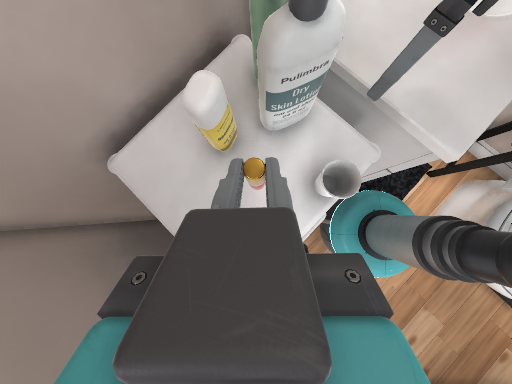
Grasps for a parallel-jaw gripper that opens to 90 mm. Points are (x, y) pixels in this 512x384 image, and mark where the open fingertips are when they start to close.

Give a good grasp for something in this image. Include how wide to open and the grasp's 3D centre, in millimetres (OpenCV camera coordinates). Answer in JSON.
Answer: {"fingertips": [[182, 92], [237, 118]], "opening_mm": 78, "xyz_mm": [-56, -104, 218]}

